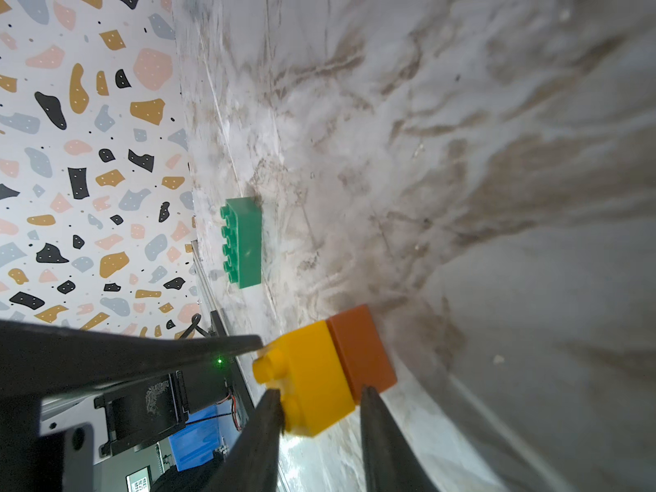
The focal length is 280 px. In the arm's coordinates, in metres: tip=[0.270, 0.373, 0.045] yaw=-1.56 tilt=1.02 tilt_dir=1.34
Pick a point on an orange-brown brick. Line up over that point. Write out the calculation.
Orange-brown brick: at (365, 363)
Where the gripper would land: (324, 401)
Offset right in the image ≈ -0.002 m
Offset up in the image ≈ 0.005 m
Image right, in the arm's axes = (cos(yaw), sin(yaw)) = (cos(-1.56), sin(-1.56)) = (0.011, -1.000)
Image up, in the arm's axes = (-sin(yaw), cos(yaw)) = (1.000, 0.011)
Move = offset right · image right + offset up · image up = -0.002 · (0.011, -1.000) + 0.005 · (1.000, 0.011) = (0.005, 0.002) m
Target = tip + move = (0.270, 0.373) + (0.005, 0.002) = (0.275, 0.375) m
Distance to move = √(0.005² + 0.002²) = 0.005 m
Already lined up (within 0.02 m)? 0.005 < 0.02, so yes
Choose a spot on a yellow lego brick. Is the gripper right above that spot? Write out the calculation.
Yellow lego brick: at (297, 366)
Where the gripper would land: (324, 401)
Offset right in the image ≈ -0.007 m
Offset up in the image ≈ 0.011 m
Image right, in the arm's axes = (cos(yaw), sin(yaw)) = (cos(-1.56), sin(-1.56)) = (0.011, -1.000)
Image up, in the arm's axes = (-sin(yaw), cos(yaw)) = (1.000, 0.011)
Move = offset right · image right + offset up · image up = -0.007 · (0.011, -1.000) + 0.011 · (1.000, 0.011) = (0.011, 0.007) m
Target = tip + move = (0.270, 0.373) + (0.011, 0.007) = (0.281, 0.380) m
Distance to move = √(0.011² + 0.007²) = 0.013 m
Lined up (within 0.02 m)? 0.013 < 0.02, so yes
